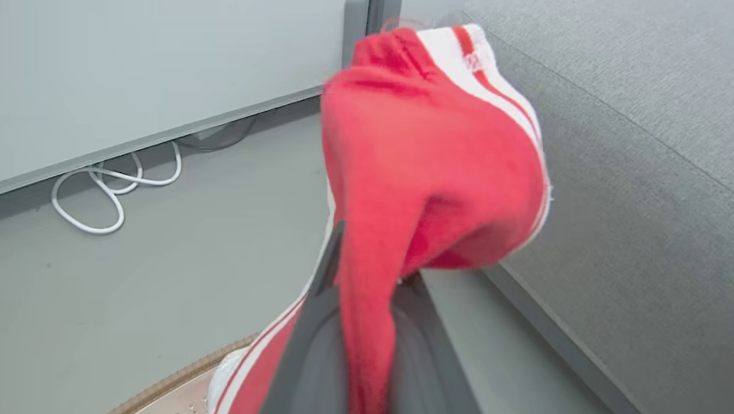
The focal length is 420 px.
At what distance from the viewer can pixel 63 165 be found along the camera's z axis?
1.997 feet

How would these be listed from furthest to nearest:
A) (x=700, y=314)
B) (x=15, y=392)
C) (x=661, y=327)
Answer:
1. (x=15, y=392)
2. (x=661, y=327)
3. (x=700, y=314)

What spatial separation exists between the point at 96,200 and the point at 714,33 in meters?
0.838

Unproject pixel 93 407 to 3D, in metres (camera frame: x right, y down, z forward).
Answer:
(-0.304, 0.224, 0.468)

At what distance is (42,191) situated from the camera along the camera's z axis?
0.663m

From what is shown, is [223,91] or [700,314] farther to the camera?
[223,91]

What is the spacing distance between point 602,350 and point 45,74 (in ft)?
2.338

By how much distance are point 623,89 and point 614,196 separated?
95 mm

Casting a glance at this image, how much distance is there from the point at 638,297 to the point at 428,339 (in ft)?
1.213

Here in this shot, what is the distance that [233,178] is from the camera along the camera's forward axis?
721mm

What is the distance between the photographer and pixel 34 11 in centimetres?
46.8

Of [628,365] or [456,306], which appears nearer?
[628,365]

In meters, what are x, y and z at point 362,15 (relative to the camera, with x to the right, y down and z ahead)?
(-0.006, -0.334, 0.728)

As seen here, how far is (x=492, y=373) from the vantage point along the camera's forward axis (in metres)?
0.536

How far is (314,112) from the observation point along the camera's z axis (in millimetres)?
860

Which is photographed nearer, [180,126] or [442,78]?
[442,78]

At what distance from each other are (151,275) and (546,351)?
1.798ft

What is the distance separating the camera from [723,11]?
44.9 cm

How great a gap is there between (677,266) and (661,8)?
1.009 ft

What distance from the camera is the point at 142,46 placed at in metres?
0.562

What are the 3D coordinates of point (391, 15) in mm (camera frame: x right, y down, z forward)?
(47, -353, 767)

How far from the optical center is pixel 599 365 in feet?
1.370

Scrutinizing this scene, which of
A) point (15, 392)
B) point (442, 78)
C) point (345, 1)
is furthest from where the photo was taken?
point (345, 1)
